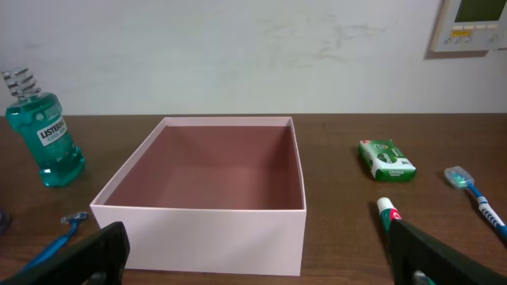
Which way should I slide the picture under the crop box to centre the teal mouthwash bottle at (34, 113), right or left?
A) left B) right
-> B) right
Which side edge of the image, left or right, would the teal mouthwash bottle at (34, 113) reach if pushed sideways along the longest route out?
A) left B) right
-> B) right
